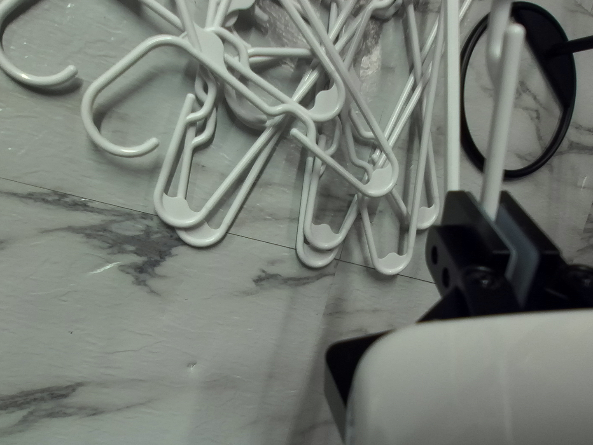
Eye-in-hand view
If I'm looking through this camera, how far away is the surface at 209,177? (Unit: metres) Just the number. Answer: 0.305
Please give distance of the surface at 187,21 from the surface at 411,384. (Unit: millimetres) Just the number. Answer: 270
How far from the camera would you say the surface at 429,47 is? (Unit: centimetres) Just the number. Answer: 36.4
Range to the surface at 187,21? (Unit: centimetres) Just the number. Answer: 27.5
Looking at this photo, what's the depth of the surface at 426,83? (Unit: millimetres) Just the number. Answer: 373
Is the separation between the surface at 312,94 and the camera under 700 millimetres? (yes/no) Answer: Yes.
